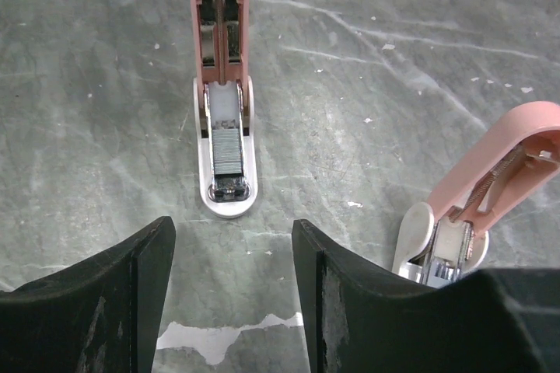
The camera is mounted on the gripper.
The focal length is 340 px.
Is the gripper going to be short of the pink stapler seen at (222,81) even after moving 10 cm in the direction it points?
Nope

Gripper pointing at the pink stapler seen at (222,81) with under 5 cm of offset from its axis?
Yep

